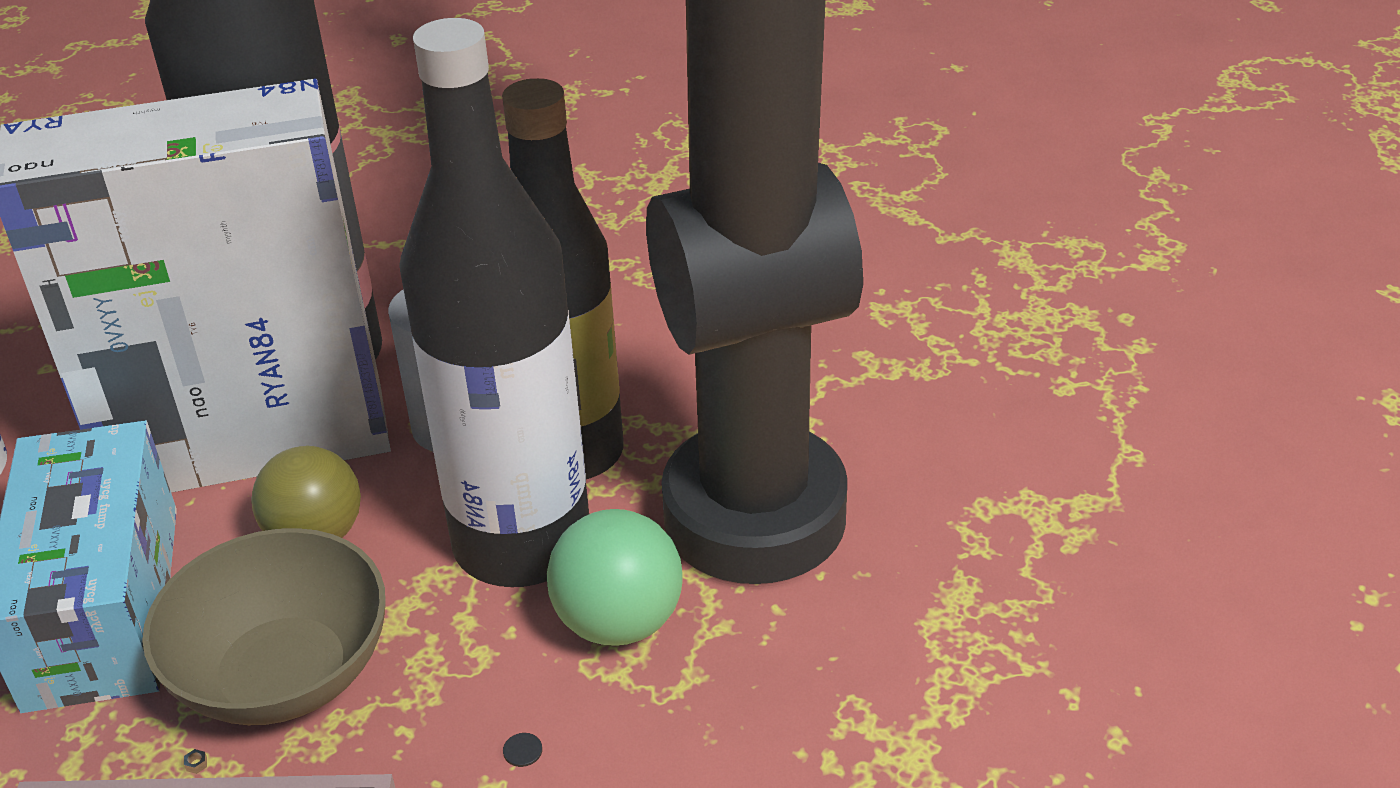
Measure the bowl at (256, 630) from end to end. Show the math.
True size ≈ 11.5 cm
Edge pixels: (148, 664), (384, 591)
Apparent size = √((384 − 148)² + (664 − 591)²) = 247 px
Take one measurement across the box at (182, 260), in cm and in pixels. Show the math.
True size ≈ 21.9 cm
Edge pixels: (153, 102), (224, 482)
Apparent size = √((224 − 153)² + (482 − 102)²) = 387 px
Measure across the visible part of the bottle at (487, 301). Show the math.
True size ≈ 7.4 cm
Edge pixels: (409, 316), (565, 287)
Apparent size = √((565 − 409)² + (316 − 287)²) = 159 px
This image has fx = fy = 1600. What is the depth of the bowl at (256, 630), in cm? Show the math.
Distance from the camera = focal length × true size ÷ apparent size = 1600 × 11.5 ÷ 247 = 74.5 cm
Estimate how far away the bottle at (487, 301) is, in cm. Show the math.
Distance from the camera = focal length × true size ÷ apparent size = 1600 × 7.4 ÷ 159 = 74.5 cm
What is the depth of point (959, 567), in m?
0.844
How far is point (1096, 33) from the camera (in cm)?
128.2
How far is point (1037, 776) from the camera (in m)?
0.742
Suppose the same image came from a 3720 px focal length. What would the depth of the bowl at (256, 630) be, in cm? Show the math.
Distance from the camera = focal length × true size ÷ apparent size = 3720 × 11.5 ÷ 247 = 173.2 cm
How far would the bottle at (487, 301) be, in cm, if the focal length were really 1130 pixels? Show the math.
Distance from the camera = focal length × true size ÷ apparent size = 1130 × 7.4 ÷ 159 = 52.6 cm
